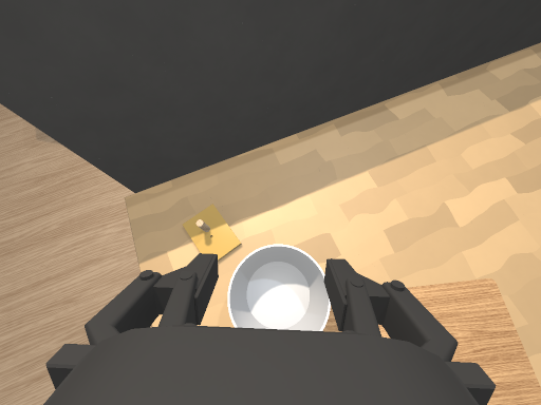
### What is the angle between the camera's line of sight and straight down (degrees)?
around 20°

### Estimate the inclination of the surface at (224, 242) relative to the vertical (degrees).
around 90°

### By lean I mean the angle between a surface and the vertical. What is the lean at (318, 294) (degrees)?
around 11°

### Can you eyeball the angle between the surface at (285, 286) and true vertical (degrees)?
around 90°

